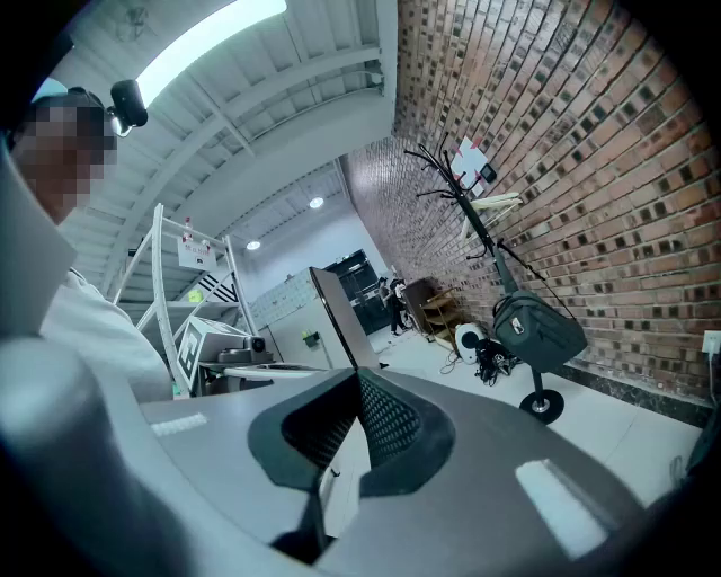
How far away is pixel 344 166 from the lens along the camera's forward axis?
4.514m

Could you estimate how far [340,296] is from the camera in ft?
8.648

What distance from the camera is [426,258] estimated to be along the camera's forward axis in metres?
2.446

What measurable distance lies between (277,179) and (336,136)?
0.701 metres

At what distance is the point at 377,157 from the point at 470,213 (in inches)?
81.86

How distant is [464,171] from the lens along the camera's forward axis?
82.8 cm

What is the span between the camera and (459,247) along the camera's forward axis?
1486 millimetres

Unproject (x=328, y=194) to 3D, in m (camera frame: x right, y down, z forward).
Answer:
(-1.324, -3.790, 6.418)

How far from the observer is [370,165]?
8.522ft

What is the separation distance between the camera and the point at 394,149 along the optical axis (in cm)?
158.4

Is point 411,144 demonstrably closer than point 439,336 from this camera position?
Yes

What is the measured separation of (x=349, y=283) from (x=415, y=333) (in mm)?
3441

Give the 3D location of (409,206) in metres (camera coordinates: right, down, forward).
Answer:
(0.648, -1.065, 2.097)

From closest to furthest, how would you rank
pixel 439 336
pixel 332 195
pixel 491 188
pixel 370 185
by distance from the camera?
pixel 491 188
pixel 439 336
pixel 370 185
pixel 332 195

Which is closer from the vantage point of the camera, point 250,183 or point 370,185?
point 250,183

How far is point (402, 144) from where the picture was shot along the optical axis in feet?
4.573

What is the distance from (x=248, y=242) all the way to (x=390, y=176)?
7024mm

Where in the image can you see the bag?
(539, 329)
